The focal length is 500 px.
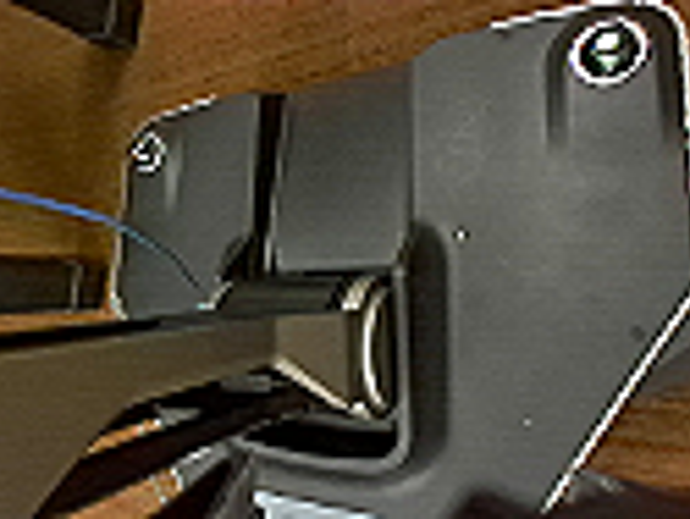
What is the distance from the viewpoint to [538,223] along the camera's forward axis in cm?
42.6

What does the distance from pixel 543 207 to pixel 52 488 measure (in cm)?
39.1

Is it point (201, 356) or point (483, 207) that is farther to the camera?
point (483, 207)

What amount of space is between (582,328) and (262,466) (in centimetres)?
32.5

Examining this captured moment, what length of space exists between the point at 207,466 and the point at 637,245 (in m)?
0.473

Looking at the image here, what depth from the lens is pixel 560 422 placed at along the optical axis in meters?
0.398

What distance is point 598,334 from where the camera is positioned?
0.396 m

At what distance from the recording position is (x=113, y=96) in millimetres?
1064

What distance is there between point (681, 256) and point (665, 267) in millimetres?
14

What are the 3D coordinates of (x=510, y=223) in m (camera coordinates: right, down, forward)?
(0.144, -0.031, 0.435)

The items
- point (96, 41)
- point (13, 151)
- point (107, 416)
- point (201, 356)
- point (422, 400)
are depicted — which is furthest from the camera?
point (13, 151)

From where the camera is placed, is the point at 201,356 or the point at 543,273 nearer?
the point at 201,356

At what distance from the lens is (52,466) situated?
8.02 inches

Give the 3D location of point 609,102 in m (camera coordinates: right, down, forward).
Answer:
(0.218, -0.130, 0.411)

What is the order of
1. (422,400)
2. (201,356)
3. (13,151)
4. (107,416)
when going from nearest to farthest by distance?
1. (107,416)
2. (201,356)
3. (422,400)
4. (13,151)

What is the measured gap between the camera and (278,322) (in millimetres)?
337

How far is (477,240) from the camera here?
444 millimetres

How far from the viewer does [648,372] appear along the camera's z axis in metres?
0.381

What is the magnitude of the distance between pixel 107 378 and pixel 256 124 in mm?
422

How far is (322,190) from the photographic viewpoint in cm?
57.2

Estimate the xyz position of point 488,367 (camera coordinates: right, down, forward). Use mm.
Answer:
(122, 92, 425)

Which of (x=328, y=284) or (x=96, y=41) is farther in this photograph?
(x=96, y=41)

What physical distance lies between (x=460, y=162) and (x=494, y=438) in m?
0.244
